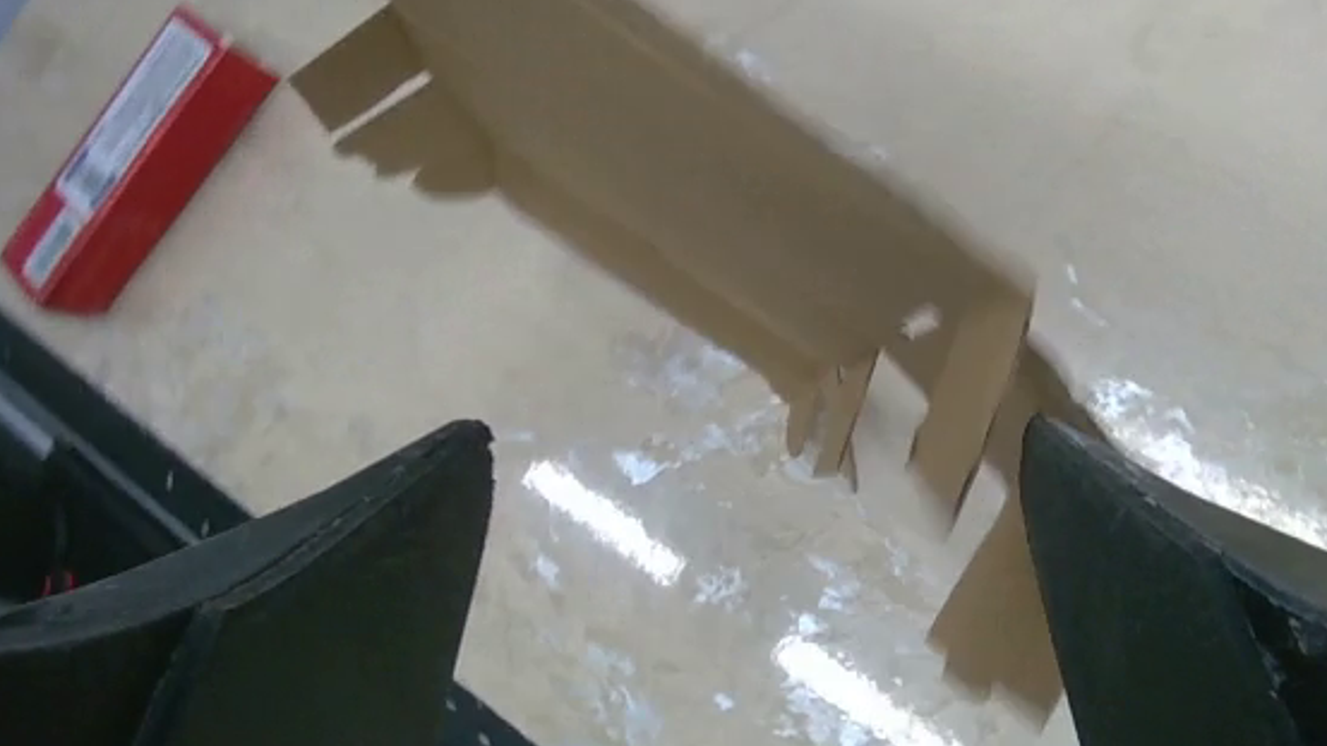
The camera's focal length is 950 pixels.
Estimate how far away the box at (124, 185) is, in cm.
54.0
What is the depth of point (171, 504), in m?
0.531
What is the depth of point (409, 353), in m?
0.508
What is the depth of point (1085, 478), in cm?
11.7
